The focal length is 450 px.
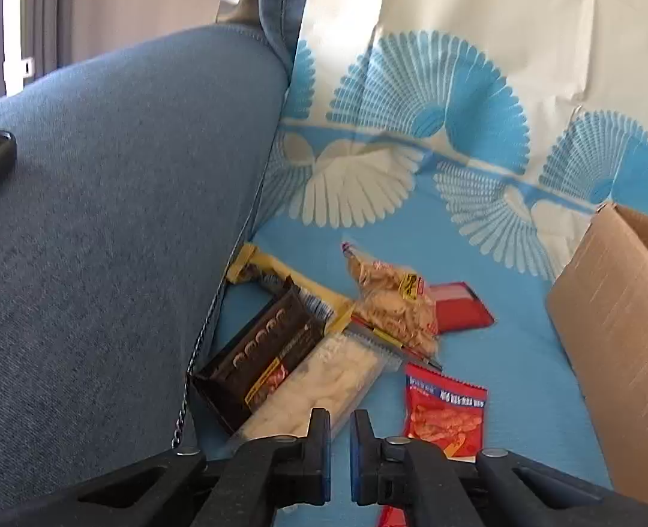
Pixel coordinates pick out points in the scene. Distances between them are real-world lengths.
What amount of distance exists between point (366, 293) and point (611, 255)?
0.219 meters

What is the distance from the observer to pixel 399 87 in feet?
1.620

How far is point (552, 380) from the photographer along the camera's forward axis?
1.106ft

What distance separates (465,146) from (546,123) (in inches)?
5.17

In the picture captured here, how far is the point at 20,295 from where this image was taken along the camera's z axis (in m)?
0.111

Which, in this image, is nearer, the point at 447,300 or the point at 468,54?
the point at 447,300

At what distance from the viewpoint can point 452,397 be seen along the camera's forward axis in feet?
0.960

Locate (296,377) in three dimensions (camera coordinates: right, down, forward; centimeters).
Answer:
(-1.7, 6.8, 26.2)

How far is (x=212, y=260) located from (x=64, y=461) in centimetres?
16.6

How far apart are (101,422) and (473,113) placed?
0.538 meters

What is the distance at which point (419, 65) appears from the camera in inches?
19.75

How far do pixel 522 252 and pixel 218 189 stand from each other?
1.247 ft

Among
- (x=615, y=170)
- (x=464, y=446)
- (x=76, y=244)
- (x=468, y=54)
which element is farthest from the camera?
(x=615, y=170)

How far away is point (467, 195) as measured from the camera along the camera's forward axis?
1.748ft

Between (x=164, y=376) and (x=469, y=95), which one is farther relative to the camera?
(x=469, y=95)

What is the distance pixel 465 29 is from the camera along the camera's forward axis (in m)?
0.506

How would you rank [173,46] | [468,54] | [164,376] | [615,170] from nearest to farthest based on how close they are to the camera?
[164,376] < [173,46] < [468,54] < [615,170]

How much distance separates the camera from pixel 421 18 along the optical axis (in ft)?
1.621

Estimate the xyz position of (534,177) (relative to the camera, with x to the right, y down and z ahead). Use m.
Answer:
(0.278, -0.121, 0.543)

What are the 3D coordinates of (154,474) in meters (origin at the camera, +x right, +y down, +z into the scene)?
(-0.035, 0.042, 0.079)

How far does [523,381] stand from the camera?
0.330m

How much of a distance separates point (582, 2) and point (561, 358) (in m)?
0.526
